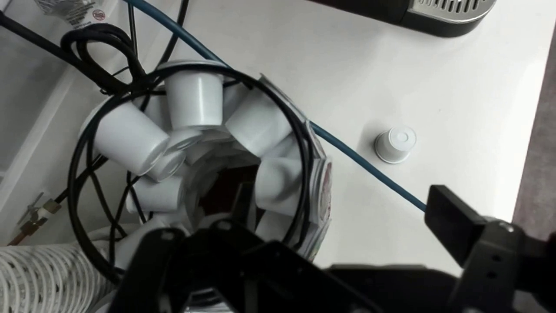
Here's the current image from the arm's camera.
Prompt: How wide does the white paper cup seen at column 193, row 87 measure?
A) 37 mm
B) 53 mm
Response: A)

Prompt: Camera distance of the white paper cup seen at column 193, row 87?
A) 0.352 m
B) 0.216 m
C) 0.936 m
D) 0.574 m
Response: B)

